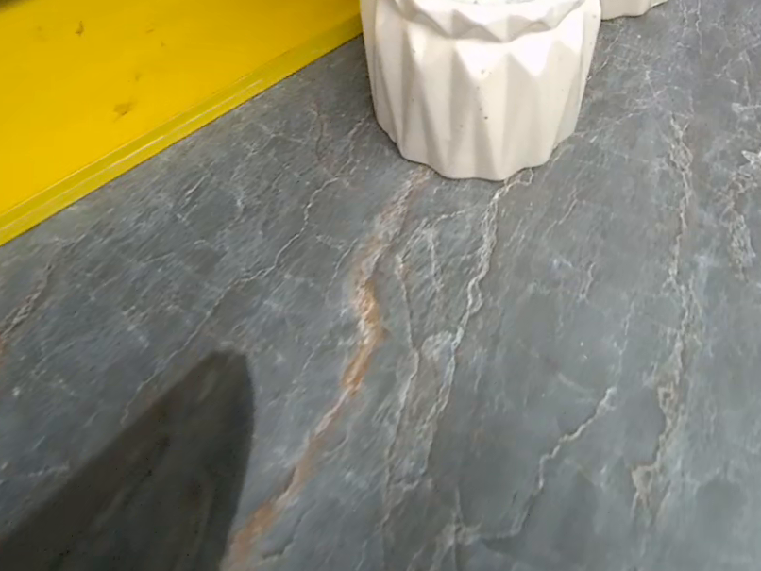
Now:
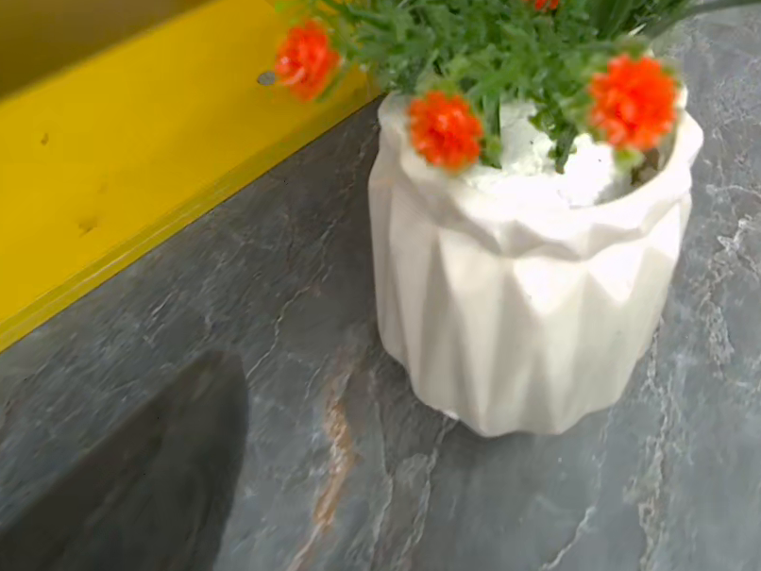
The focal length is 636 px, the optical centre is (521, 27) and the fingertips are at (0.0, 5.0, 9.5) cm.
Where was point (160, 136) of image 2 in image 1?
[192, 31]
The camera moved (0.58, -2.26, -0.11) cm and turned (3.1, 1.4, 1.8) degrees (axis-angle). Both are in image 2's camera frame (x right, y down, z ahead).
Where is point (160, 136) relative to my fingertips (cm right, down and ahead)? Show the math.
In image 1: (192, 31)
Lens distortion: small, but non-square pixels can throw off triangulation
Estimated depth ≈ 27.7 cm
Right of the camera ≈ -15.8 cm
Down from the camera ≈ 4.5 cm
Offset = (right, down, depth) - fingertips = (-15.8, 4.5, 27.7) - (0.0, 5.0, 9.5) = (-15.8, -0.5, 18.2) cm
Between the fingers? no
